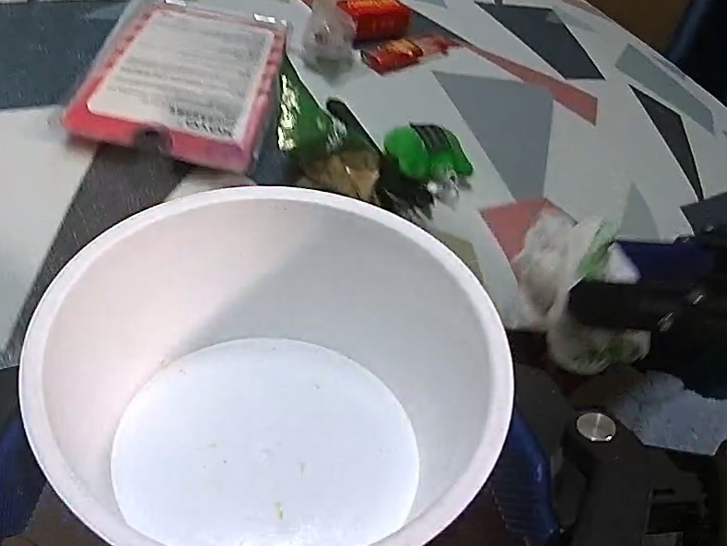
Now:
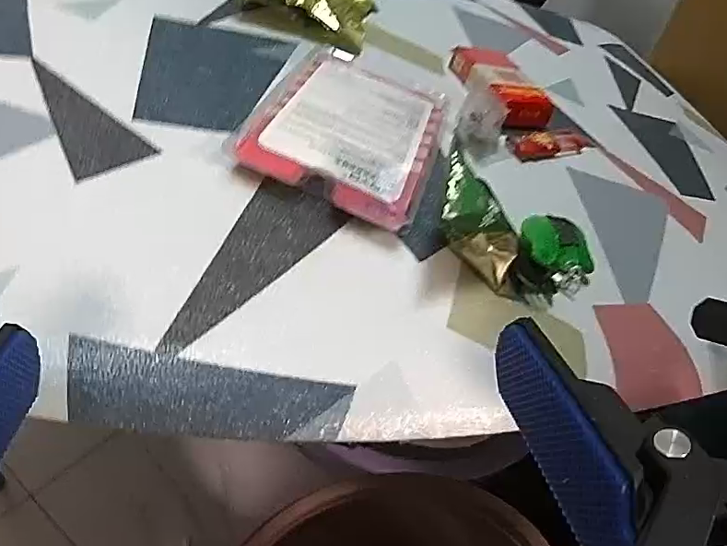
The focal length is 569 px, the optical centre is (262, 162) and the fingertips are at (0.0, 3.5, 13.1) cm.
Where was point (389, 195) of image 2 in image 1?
[230, 135]
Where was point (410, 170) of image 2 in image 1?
[253, 104]
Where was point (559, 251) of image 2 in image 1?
[429, 159]
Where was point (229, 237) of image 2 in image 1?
[68, 213]
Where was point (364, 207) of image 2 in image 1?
[205, 152]
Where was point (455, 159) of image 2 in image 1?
[286, 84]
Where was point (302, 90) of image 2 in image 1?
[132, 46]
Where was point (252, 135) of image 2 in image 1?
[81, 102]
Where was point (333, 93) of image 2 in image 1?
[164, 42]
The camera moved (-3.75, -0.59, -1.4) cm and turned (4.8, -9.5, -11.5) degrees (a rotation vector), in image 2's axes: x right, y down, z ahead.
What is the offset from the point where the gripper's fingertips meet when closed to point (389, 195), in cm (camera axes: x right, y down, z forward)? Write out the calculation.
In image 1: (230, 135)
Lens distortion: small
Corrected for the turn = (230, 135) rotated by (-4.8, 9.5, 11.5) degrees = (325, 186)
Shift in x = 325 - 389 = -64 px
Pixels from centre = 325 - 262 = 63 px
Depth = (focal length * move right - pixels from centre * move ahead) / shift = (569 * (-3.75) - 63 * (-1.4)) / (-64) = (-2133.75 - (-88.2)) / (-64) = -2045.55 / (-64) = 32.0 cm
Right of the camera = (x - centre x) * depth / focal length = (389 - 262) * 32.0 / 569 = 7.1 cm
Down from the camera = (y - centre y) * depth / focal length = (195 - 162) * 32.0 / 569 = 1.9 cm
From the fingertips = (right, down, depth) - fingertips = (7.1, 1.9, 32.0) - (0.0, 3.5, 13.1) = (7.1, -1.6, 18.9) cm
Between the fingers? no
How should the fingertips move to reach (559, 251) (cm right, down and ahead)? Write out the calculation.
In image 1: (429, 159)
Lens distortion: too large to triangulate
Depth: about 29.3 cm
Right of the camera: about 17.2 cm
Down from the camera: about 5.1 cm
From the fingertips = (right, down, depth) - fingertips = (17.2, 5.1, 29.3) - (0.0, 3.5, 13.1) = (17.2, 1.6, 16.2) cm
Between the fingers? no
